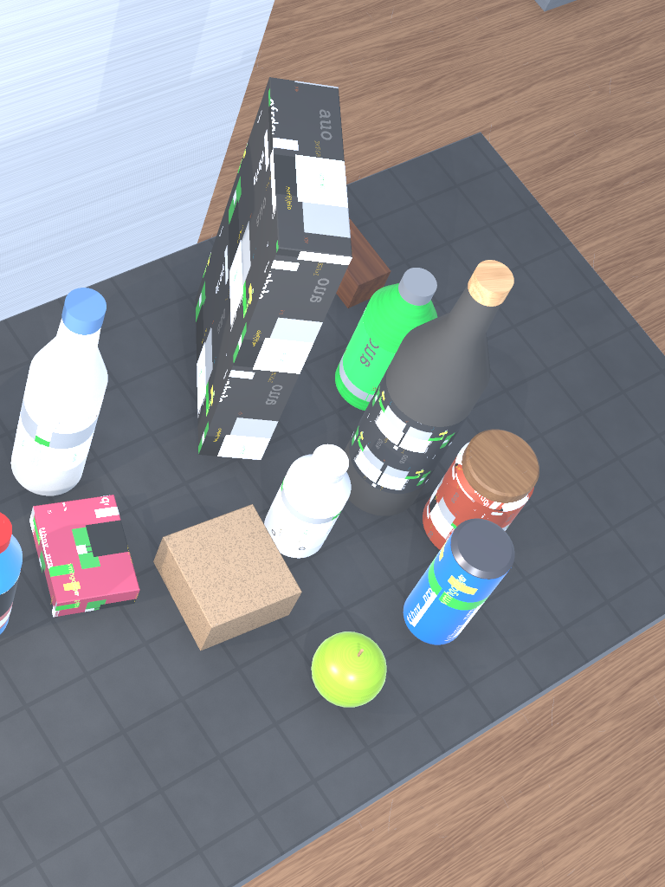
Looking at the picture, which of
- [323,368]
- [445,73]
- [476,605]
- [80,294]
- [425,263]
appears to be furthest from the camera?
[445,73]

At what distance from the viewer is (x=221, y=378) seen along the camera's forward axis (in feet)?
4.439

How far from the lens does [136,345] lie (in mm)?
1467

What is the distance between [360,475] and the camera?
4.621 ft

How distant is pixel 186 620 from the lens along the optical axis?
1.336 m

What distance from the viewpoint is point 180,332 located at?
4.877 ft

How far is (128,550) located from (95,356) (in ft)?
0.582

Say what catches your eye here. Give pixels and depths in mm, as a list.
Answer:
- box [84, 555]: 1317 mm

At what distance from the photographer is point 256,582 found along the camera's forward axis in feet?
4.345

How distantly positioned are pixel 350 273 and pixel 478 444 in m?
0.247

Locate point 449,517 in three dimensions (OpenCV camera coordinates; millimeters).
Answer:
(99, 62, 1397)

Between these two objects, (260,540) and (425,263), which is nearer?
(260,540)

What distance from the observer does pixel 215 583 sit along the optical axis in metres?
1.314

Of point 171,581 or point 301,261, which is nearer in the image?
point 301,261

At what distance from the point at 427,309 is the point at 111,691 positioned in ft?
1.353

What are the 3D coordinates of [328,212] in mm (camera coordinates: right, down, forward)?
(-3, -169, 1213)

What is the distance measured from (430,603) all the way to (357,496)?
136mm

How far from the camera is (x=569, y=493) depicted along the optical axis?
150.9 centimetres
